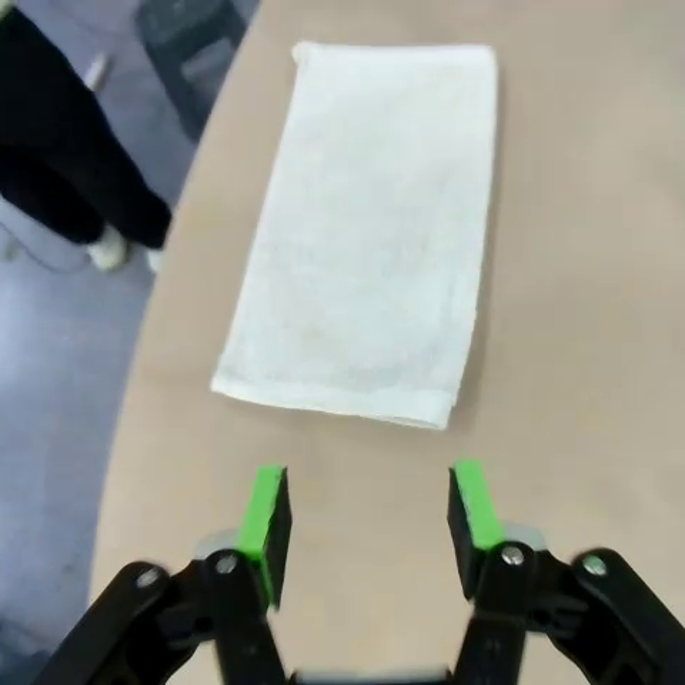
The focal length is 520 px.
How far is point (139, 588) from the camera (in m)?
0.091
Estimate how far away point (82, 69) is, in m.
1.747
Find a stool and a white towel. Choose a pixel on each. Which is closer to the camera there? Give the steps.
Stool: pixel (176, 29), depth ≈ 111.5 cm
White towel: pixel (353, 321), depth ≈ 39.3 cm
Comparison: 39.3 < 111.5
Closer: white towel
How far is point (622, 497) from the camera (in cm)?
34.2
